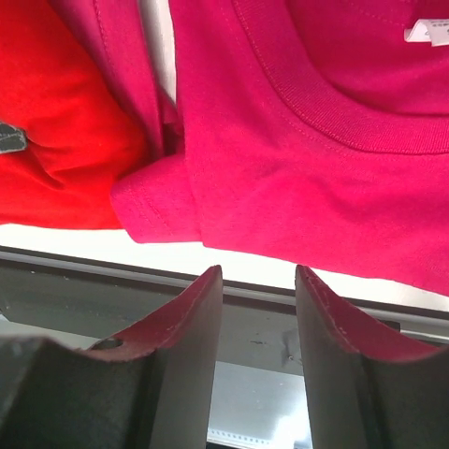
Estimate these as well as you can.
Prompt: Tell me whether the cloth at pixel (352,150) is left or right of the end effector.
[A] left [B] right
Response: B

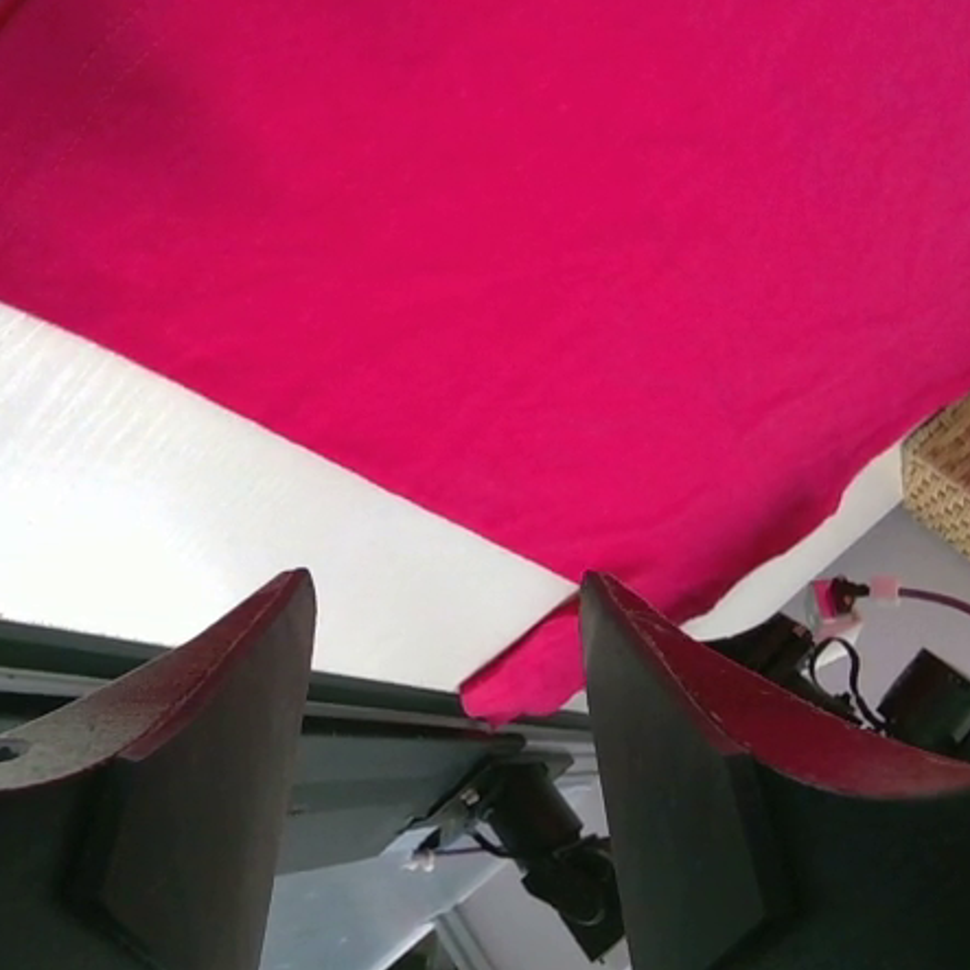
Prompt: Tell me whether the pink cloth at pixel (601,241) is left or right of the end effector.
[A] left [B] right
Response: B

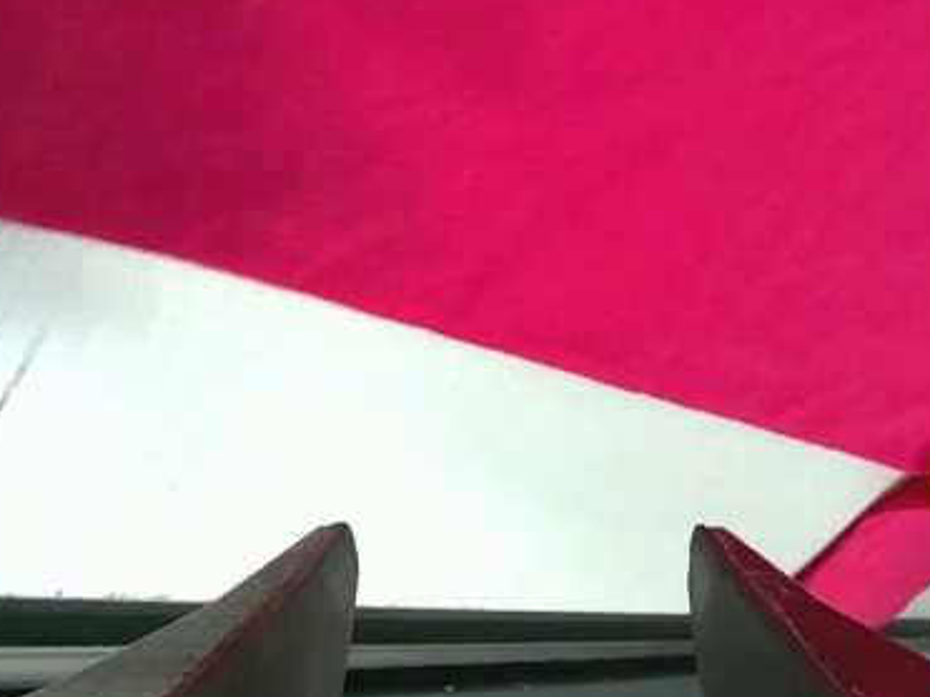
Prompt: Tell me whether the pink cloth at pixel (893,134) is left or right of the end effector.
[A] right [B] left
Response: A

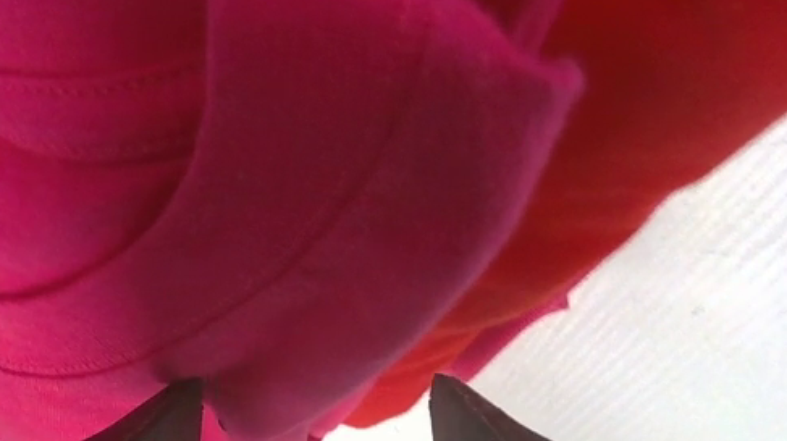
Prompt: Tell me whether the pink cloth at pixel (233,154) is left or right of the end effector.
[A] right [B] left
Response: B

